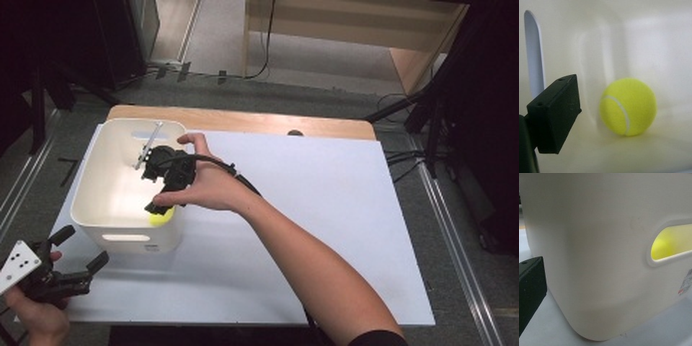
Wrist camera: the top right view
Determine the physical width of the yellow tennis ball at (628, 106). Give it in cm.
The true width of the yellow tennis ball at (628, 106) is 7.1 centimeters.

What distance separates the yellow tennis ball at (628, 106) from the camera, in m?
The yellow tennis ball at (628, 106) lies at roughly 0.188 meters from the camera.

